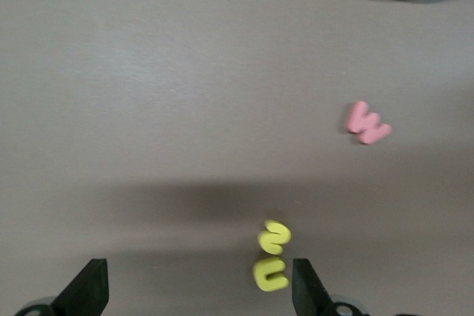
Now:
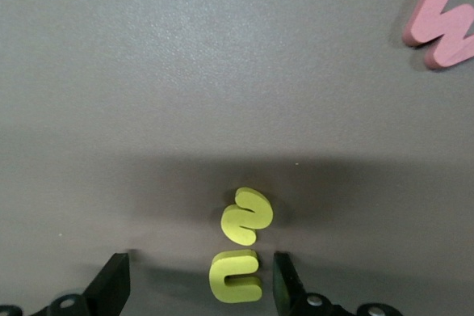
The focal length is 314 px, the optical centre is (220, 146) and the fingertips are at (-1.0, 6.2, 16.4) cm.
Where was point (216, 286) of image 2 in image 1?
[260, 281]
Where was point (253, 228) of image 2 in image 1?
[279, 243]
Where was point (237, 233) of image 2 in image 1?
[270, 247]
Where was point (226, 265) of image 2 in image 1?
[265, 268]
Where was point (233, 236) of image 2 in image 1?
[267, 249]
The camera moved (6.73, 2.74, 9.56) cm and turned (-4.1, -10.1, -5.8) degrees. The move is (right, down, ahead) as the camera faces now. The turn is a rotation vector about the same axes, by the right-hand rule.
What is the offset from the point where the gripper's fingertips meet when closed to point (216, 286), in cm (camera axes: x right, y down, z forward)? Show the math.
In image 1: (260, 281)
Lens distortion: small
Corrected for the turn = (260, 281) rotated by (4.1, 10.1, 5.8) degrees = (303, 265)
Parallax in x = 303 - 216 = 87 px
Pixels from centre = 303 - 220 = 83 px
Depth = (focal length * move right - pixels from centre * move ahead) / parallax = (314 * 6.73 - 83 * 9.56) / 87 = (2113.22 - 793.48) / 87 = 1319.74 / 87 = 15.2 cm
Right of the camera = (x - centre x) * depth / focal length = (216 - 220) * 15.2 / 314 = -0.2 cm
Down from the camera = (y - centre y) * depth / focal length = (286 - 146) * 15.2 / 314 = 6.8 cm
From the fingertips = (right, down, depth) - fingertips = (-0.2, 6.8, 15.2) - (-1.0, 6.2, 16.4) = (0.8, 0.6, -1.2) cm
Between the fingers? yes
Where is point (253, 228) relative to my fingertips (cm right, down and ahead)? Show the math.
In image 1: (279, 243)
Lens distortion: small
Corrected for the turn = (279, 243) rotated by (4.1, 10.1, 5.8) degrees = (327, 231)
Parallax in x = 327 - 253 = 74 px
Pixels from centre = 327 - 220 = 107 px
Depth = (focal length * move right - pixels from centre * move ahead) / parallax = (314 * 6.73 - 107 * 9.56) / 74 = (2113.22 - 1022.92) / 74 = 1090.3 / 74 = 14.7 cm
Right of the camera = (x - centre x) * depth / focal length = (253 - 220) * 14.7 / 314 = 1.5 cm
Down from the camera = (y - centre y) * depth / focal length = (228 - 146) * 14.7 / 314 = 3.8 cm
From the fingertips = (right, down, depth) - fingertips = (1.5, 3.8, 14.7) - (-1.0, 6.2, 16.4) = (2.5, -2.4, -1.7) cm
Between the fingers? no
